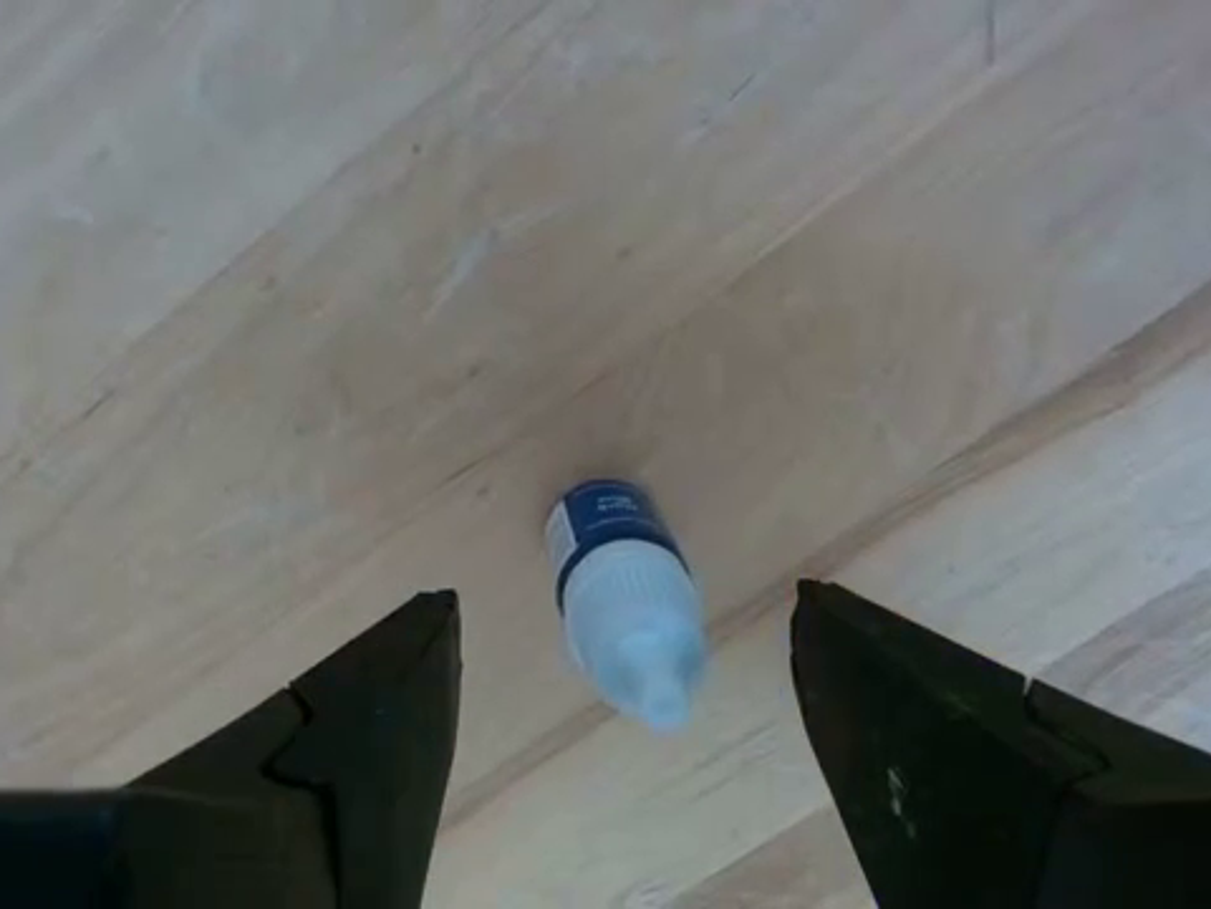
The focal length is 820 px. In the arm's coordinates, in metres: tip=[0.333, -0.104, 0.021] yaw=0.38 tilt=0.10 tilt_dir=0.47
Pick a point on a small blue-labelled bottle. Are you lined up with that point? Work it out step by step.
Small blue-labelled bottle: at (624, 599)
Spot straight below the gripper: (619, 605)
Offset right in the image ≈ -0.001 m
Offset up in the image ≈ 0.005 m
Image right, in the arm's axes = (cos(yaw), sin(yaw)) = (cos(0.38), sin(0.38)) = (0.929, 0.371)
Image up, in the arm's axes = (-sin(yaw), cos(yaw)) = (-0.371, 0.929)
Move = offset right × image right + offset up × image up = -0.001 × (0.929, 0.371) + 0.005 × (-0.371, 0.929) = (-0.003, 0.004) m
New position = tip + move = (0.333, -0.104) + (-0.003, 0.004) = (0.330, -0.100) m
Distance to move = √((-0.003)² + 0.004²) = 0.005 m
Lined up (within 0.02 m)? 0.005 < 0.02, so yes
